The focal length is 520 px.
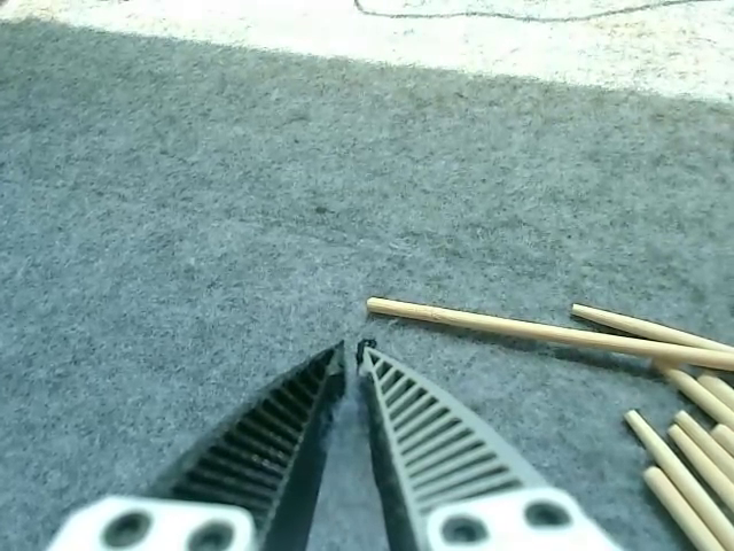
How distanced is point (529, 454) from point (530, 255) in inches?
2.97

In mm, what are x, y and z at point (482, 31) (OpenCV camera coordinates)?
(63, -131, 280)

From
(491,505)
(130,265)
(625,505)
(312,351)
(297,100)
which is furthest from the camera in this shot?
(297,100)

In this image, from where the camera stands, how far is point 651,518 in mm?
151

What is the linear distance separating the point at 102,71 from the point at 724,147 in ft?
1.100

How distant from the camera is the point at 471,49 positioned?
10.78 inches

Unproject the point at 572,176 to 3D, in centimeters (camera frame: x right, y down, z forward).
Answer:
(8.7, -4.2, 21.9)

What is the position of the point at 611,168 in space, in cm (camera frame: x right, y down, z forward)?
(10.3, -4.5, 21.8)

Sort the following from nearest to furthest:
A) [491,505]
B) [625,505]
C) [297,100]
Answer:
1. [491,505]
2. [625,505]
3. [297,100]

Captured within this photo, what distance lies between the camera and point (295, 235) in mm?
228

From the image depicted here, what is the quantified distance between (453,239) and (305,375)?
0.110 meters

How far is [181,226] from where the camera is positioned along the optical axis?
0.794 ft

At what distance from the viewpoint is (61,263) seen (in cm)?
24.3

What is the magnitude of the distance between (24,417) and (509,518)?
8.03 inches

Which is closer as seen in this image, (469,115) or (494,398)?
(494,398)

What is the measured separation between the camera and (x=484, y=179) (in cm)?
22.6

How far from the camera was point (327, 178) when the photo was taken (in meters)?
0.242

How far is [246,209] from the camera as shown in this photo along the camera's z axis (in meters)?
0.241

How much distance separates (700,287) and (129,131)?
28.1cm

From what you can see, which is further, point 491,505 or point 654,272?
point 654,272

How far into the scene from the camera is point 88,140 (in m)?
0.287

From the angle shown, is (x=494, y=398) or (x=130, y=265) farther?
(x=130, y=265)

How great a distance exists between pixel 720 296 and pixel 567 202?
64 mm
